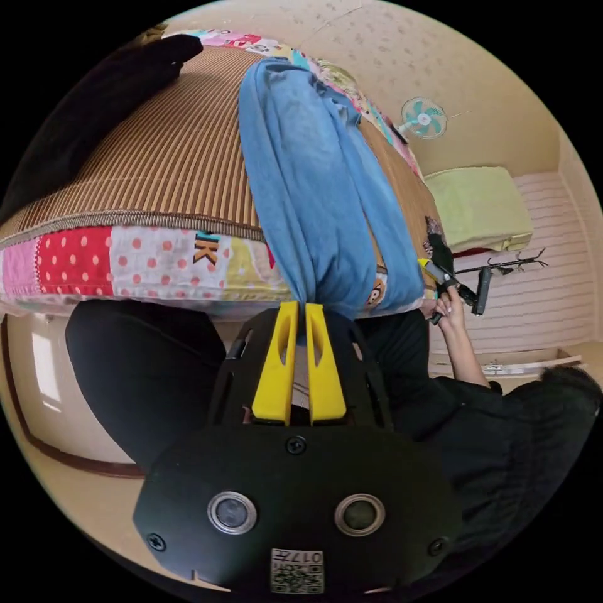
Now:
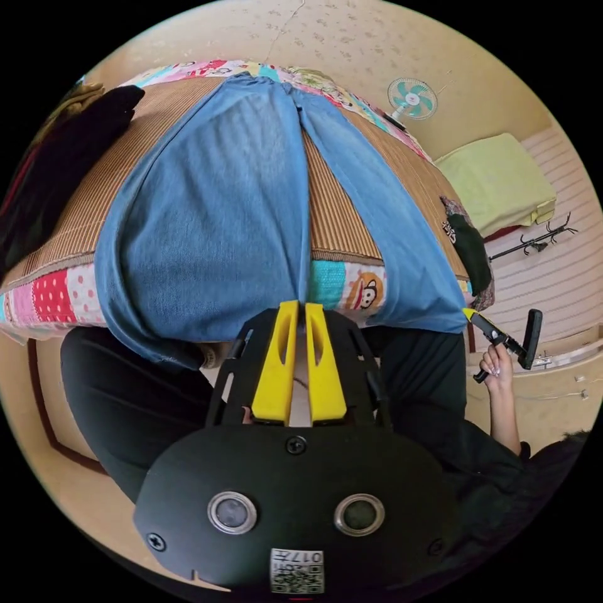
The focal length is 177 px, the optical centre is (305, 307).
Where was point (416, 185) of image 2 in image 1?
[408, 204]
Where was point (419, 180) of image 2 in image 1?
[412, 199]
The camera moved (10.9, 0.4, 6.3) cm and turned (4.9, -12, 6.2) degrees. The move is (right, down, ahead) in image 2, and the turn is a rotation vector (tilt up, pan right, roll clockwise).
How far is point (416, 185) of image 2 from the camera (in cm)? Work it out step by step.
Same point in image 1: (408, 204)
Lens distortion: too large to triangulate
Depth by eye ~ 47.7 cm
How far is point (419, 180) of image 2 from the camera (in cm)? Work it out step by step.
Same point in image 1: (412, 199)
Lens distortion: too large to triangulate
Depth by eye ~ 52.0 cm
